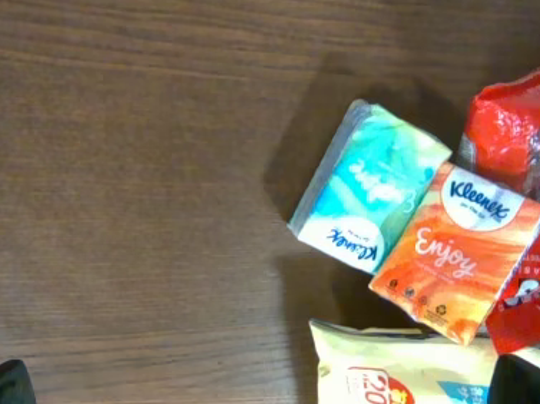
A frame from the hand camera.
right or left: the teal tissue pack at (383, 159) position relative to gripper in the photo?
=> right
Gripper fingertips to the orange Kleenex pack at (443, 275), straight line: at most 24 cm?
=> yes
Looking at the frame, which way is the teal tissue pack at (383, 159) from the orange Kleenex pack at (443, 275), up or down?
=> up
